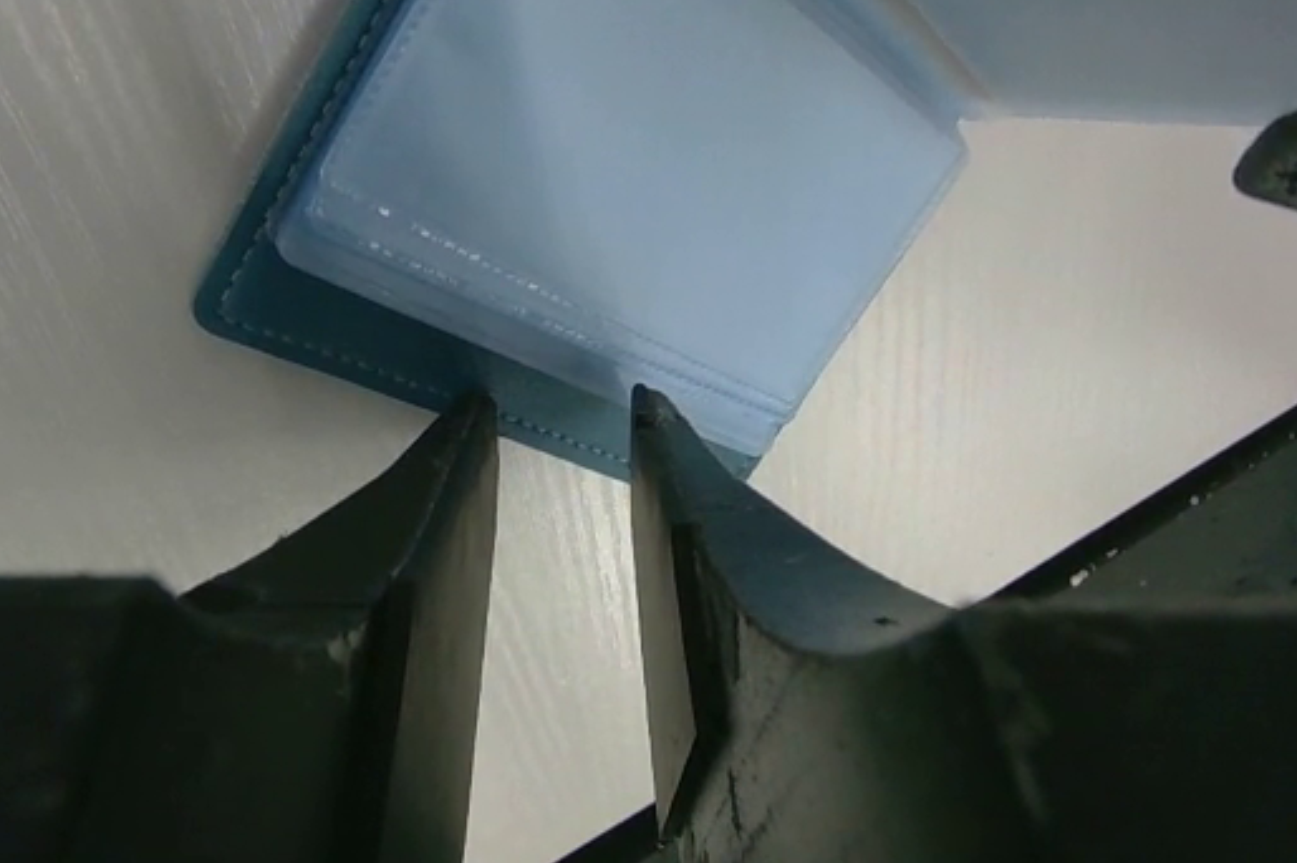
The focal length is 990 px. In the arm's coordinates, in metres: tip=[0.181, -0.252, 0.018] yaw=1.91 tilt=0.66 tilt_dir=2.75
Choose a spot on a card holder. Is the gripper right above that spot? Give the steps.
Card holder: pixel (273, 288)
Where the gripper would land: (549, 406)
Offset right in the picture ~ -0.039 m
Offset up in the picture ~ 0.025 m
Picture right, in the arm's axes = (cos(yaw), sin(yaw)) = (cos(1.91), sin(1.91)) = (-0.333, 0.943)
Picture up, in the arm's axes = (-sin(yaw), cos(yaw)) = (-0.943, -0.333)
Move = offset right * picture right + offset up * picture up = -0.039 * (-0.333, 0.943) + 0.025 * (-0.943, -0.333) = (-0.011, -0.045) m
New position = tip + move = (0.181, -0.252) + (-0.011, -0.045) = (0.170, -0.297) m
Length of the move = sqrt((-0.011)**2 + (-0.045)**2) = 0.046 m
Lined up (within 0.02 m)? 0.046 >= 0.02, so no
